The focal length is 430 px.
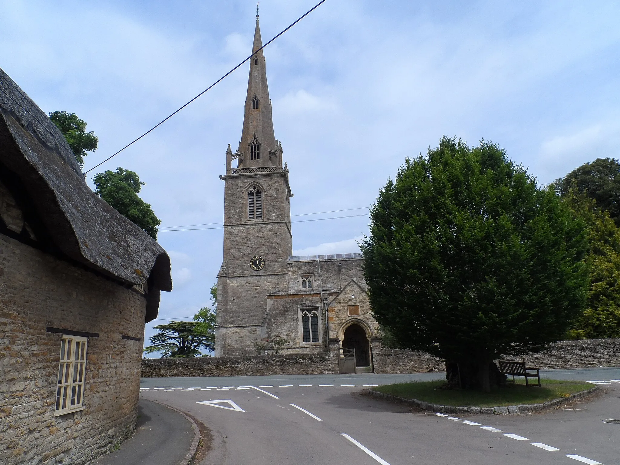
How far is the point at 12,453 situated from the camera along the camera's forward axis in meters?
5.24

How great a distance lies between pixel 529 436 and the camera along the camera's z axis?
327 inches

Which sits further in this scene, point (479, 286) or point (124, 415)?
point (479, 286)

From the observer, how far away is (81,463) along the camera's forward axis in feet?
22.3

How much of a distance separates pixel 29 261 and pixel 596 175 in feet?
144

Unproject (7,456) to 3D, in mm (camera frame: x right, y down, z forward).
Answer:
(-3635, 2690, 5141)

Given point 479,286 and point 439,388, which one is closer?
point 479,286

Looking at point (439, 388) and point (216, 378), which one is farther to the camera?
point (216, 378)

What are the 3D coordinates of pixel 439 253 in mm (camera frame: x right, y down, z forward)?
(3833, 613, 12656)

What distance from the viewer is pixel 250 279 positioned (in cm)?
3806

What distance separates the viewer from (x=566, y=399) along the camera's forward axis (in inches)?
484

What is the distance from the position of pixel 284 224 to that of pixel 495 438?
3239cm

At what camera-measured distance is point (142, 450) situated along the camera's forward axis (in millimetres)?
8219

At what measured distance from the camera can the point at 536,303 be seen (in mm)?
11766

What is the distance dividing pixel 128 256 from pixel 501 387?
12383mm

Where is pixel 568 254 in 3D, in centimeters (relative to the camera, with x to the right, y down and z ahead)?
(782, 66, 1297)

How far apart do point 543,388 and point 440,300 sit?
537cm

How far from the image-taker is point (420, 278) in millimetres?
12625

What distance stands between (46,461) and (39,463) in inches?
6.3

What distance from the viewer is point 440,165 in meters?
14.2

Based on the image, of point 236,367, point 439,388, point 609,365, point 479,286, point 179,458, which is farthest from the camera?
point 236,367

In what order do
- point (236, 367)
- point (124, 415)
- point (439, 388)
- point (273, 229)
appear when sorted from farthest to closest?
point (273, 229)
point (236, 367)
point (439, 388)
point (124, 415)

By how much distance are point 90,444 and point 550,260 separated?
464 inches
